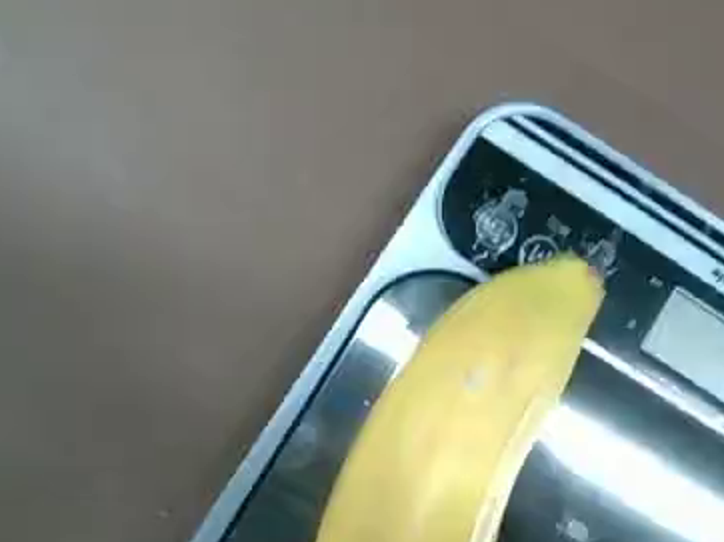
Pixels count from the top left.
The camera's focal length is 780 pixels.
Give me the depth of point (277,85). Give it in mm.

248 mm

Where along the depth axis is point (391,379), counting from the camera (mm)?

184 mm

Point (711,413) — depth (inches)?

8 in

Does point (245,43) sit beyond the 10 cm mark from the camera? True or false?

true

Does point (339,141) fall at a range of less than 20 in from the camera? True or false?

true

